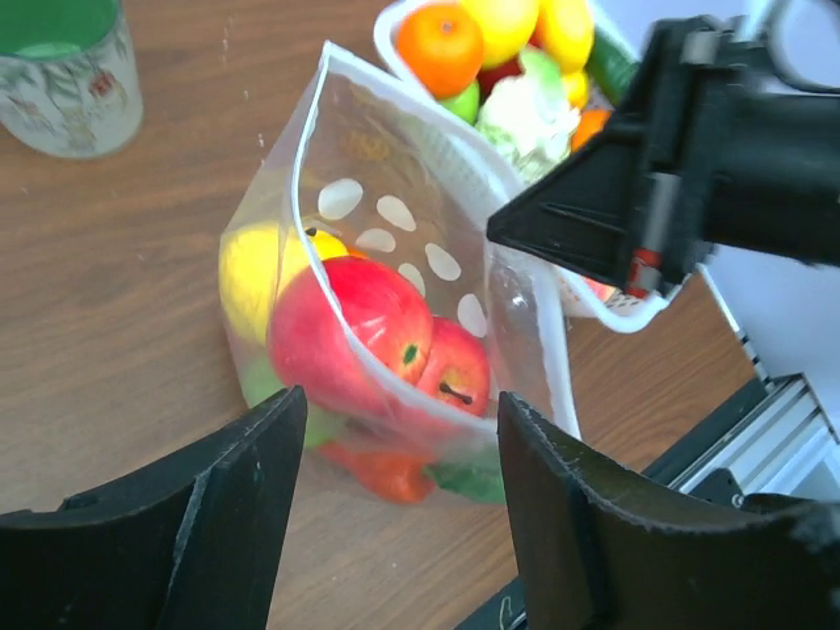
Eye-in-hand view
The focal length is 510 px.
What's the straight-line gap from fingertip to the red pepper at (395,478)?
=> About 15.5 centimetres
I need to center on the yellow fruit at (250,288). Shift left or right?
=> Left
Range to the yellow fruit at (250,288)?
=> About 27.2 centimetres
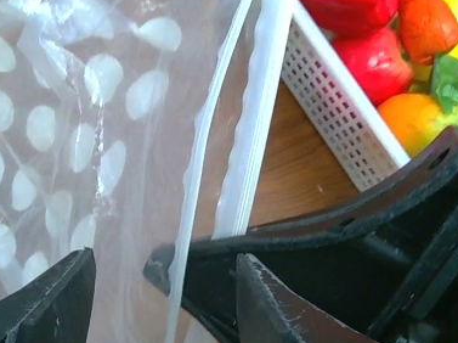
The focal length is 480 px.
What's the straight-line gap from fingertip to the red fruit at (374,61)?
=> About 31.5 centimetres
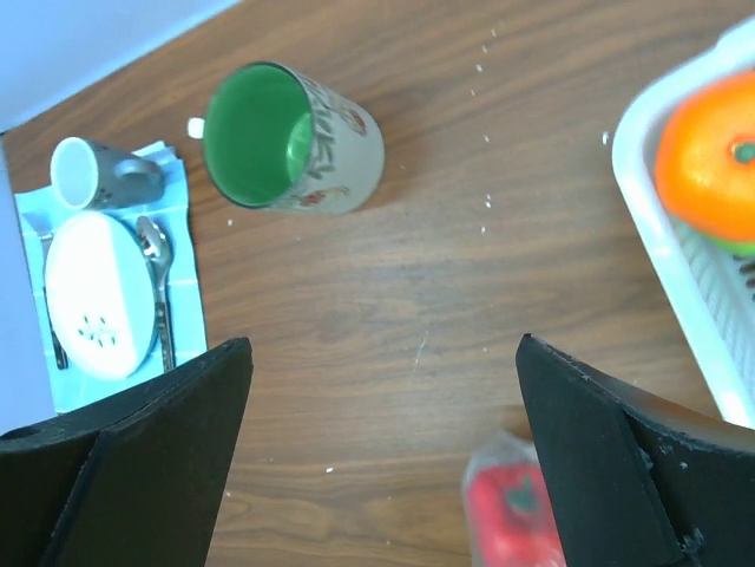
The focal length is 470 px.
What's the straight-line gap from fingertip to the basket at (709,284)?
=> About 20.0 centimetres
